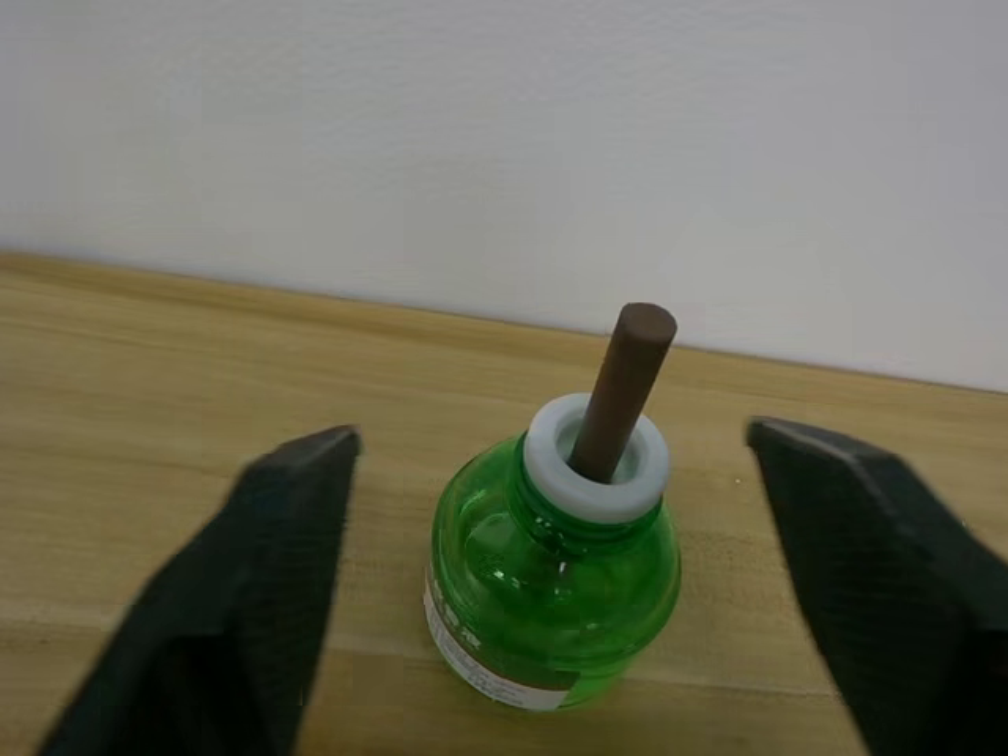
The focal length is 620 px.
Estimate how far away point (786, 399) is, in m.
0.18
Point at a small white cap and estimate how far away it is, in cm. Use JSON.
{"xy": [624, 500], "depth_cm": 8.3}
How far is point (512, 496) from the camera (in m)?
0.09
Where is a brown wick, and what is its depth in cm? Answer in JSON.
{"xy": [646, 326], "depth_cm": 7.6}
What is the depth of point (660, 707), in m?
0.11
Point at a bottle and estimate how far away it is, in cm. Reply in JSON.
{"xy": [555, 567], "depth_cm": 8.9}
